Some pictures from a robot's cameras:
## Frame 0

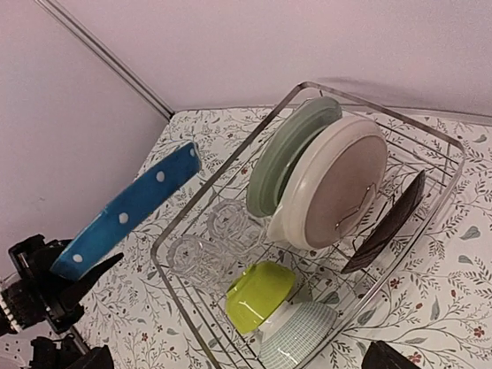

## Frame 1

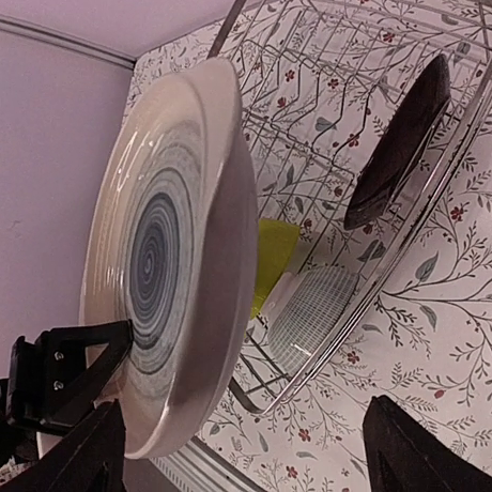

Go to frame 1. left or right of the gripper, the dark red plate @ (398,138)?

Right.

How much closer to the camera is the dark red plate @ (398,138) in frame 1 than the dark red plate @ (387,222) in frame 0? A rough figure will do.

0.07 m.

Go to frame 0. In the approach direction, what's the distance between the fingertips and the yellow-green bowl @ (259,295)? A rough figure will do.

Approx. 0.22 m.

